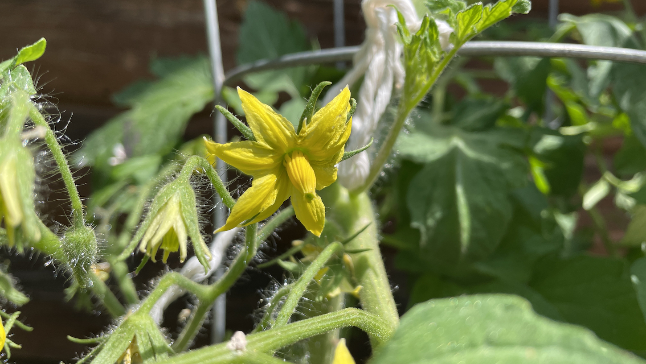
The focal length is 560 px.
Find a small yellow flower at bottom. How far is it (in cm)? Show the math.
Pixel: (286, 160)
Opposite edges: (220, 230), (349, 92)
Size in the image = √((349 − 220)² + (230 − 92)²) = 189 px
Physical size ≈ 2.7 cm
Depth = focal length × physical size ÷ size in the image = 560 × 2.7 ÷ 189 = 8.0 cm
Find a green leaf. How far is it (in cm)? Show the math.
Pixel: (460, 191)
Opposite edges: (454, 269), (466, 133)
Size in the image = √((466 − 454)² + (269 − 133)²) = 137 px
Physical size ≈ 3.5 cm
Depth = focal length × physical size ÷ size in the image = 560 × 3.5 ÷ 137 = 14.3 cm
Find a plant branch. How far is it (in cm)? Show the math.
Pixel: (61, 165)
Opposite edges: (30, 103), (84, 223)
Size in the image = √((84 − 30)² + (223 − 103)²) = 132 px
Physical size ≈ 2.0 cm
Depth = focal length × physical size ÷ size in the image = 560 × 2.0 ÷ 132 = 8.5 cm
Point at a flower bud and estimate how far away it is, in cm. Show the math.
Pixel: (173, 224)
Opposite edges: (170, 182), (180, 260)
Size in the image = √((180 − 170)² + (260 − 182)²) = 79 px
Physical size ≈ 1.2 cm
Depth = focal length × physical size ÷ size in the image = 560 × 1.2 ÷ 79 = 8.5 cm
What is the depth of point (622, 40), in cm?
15.9
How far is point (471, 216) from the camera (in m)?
0.14
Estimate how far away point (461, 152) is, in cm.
15.0
